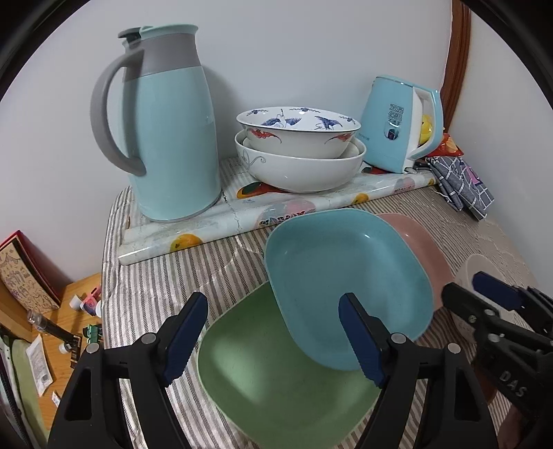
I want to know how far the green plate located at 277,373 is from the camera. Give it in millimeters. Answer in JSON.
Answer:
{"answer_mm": 155}
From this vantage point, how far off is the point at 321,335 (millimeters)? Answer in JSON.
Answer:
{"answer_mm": 145}
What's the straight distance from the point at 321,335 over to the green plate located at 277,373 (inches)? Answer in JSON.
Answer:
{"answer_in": 2.1}
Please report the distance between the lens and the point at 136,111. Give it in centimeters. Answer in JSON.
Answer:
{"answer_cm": 14.8}
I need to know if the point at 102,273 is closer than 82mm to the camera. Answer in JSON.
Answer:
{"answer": false}
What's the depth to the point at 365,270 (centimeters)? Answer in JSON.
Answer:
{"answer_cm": 18.9}
